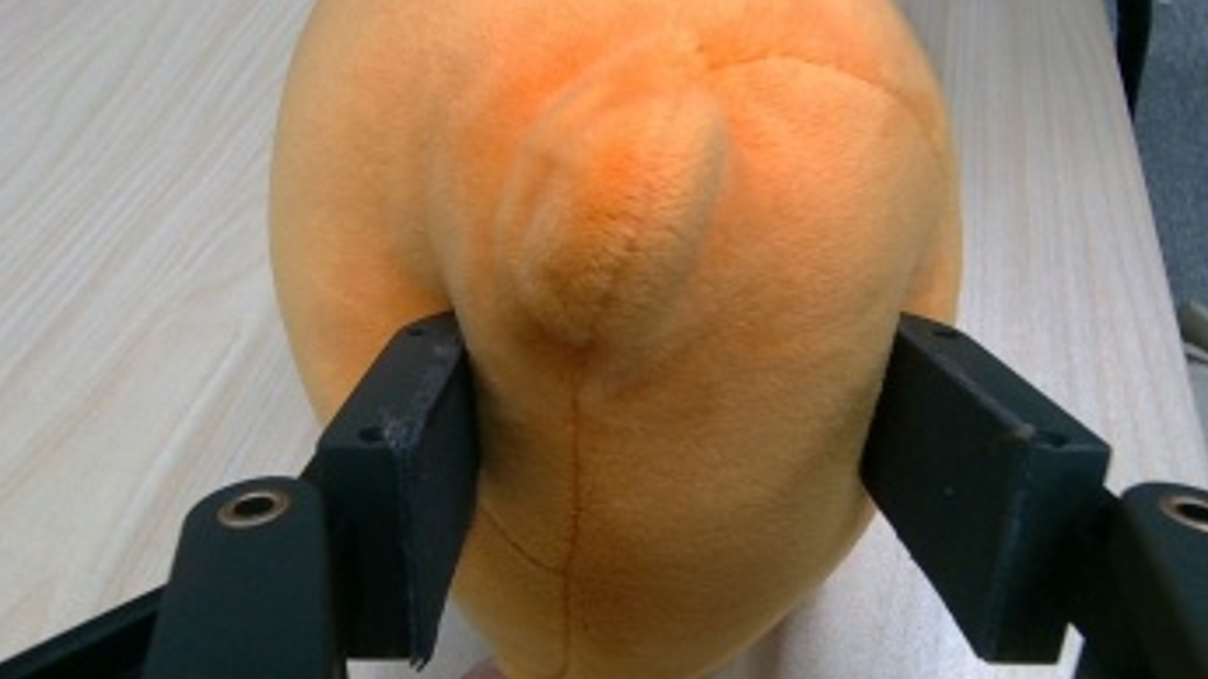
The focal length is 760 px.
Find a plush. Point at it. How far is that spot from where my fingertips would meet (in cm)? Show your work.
Where the fingertips would meet: at (670, 365), depth ≈ 11.4 cm
Plush: at (614, 138), depth ≈ 7.1 cm
Forward = object depth - fingertip depth = 7.1 - 11.4 = -4.3 cm
Right of the fingertips ≈ -0.9 cm
Down from the fingertips ≈ -2.4 cm
Total distance = √(forward² + right² + down²) = √((-4.3)² + (-0.9)² + (-2.4)²) = 5.0 cm
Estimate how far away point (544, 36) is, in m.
0.079
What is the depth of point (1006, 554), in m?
0.070
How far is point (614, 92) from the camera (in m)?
0.074
